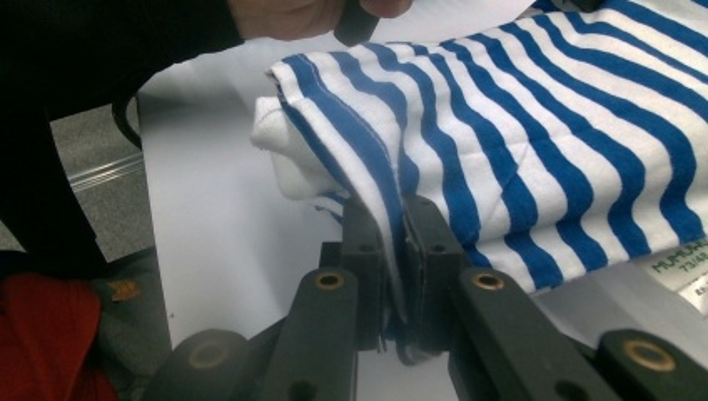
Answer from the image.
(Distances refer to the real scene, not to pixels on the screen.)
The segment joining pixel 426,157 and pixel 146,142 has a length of 22 cm.
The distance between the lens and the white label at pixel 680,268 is 17 cm.
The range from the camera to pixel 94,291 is 29 cm.
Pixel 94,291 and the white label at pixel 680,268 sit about 39 cm from each other.
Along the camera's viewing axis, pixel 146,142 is 26 cm out.
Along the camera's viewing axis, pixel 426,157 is 12 cm out.
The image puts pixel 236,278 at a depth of 18 cm.
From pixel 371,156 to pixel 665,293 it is 16 cm.
